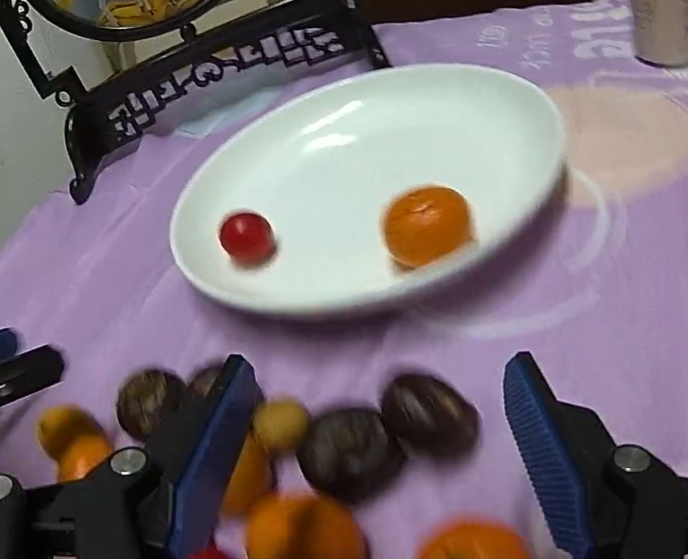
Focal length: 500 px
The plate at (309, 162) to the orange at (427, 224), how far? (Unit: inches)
6.9
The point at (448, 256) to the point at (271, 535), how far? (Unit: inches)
5.7
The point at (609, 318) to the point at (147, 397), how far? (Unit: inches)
8.6
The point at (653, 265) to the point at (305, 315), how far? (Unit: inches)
6.6
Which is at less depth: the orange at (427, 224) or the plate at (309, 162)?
orange
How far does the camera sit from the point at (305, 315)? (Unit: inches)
9.0
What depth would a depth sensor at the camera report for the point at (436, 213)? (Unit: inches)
8.9
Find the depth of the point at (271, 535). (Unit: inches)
5.8
